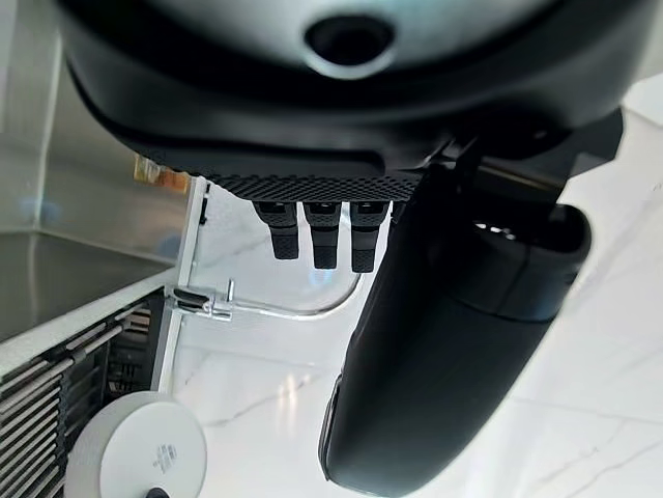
1. Along the viewing direction, how far away is the point at x=214, y=142 (m)?
0.064
2. Does the point at x=510, y=383 appear closer to the camera than the point at x=57, y=455 in this picture?
Yes
3. Is the distance from the camera to the point at x=388, y=269 smaller than the distance from the camera to the point at x=152, y=383?
Yes
4. Is the point at x=407, y=379 in excess of 0.037 metres from the lens?
Yes
5. If I'm looking through this camera, how far away is the point at x=433, y=466 (m)?
0.081
